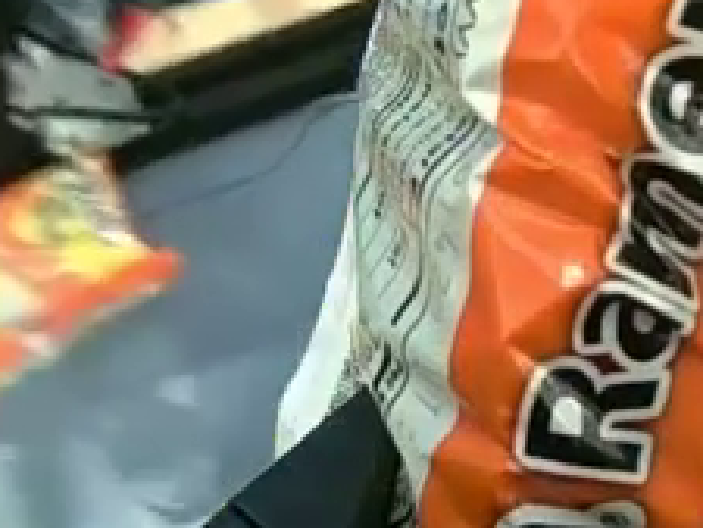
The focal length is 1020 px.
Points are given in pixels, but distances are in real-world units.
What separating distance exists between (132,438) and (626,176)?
1.306 feet

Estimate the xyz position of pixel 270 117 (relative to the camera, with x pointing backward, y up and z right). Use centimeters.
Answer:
(-61.5, 8.7, -4.6)

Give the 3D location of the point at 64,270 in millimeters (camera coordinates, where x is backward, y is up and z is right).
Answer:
(-480, -3, -129)

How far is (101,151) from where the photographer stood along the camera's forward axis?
1.900ft

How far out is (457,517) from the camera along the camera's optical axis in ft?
0.235

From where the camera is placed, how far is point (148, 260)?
18.93 inches

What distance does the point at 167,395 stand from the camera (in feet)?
1.501

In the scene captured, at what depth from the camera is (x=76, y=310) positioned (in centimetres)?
47.7

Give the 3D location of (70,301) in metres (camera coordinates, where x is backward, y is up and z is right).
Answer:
(-0.474, -0.017, -0.125)

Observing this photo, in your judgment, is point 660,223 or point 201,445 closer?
point 660,223

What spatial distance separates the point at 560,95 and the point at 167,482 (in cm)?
37.4

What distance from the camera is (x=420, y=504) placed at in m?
0.075

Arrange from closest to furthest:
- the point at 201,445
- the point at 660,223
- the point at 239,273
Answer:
the point at 660,223
the point at 201,445
the point at 239,273

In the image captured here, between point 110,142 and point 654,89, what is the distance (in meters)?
0.548

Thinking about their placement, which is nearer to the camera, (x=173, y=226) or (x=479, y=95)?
(x=479, y=95)

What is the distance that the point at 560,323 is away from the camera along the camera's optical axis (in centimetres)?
6.8

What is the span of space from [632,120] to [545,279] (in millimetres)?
12

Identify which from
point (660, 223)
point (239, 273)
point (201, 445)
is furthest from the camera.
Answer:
point (239, 273)

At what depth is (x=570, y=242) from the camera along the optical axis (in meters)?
0.069

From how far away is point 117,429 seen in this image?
0.449 metres

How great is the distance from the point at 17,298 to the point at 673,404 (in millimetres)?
443

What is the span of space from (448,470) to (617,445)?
0.012 metres
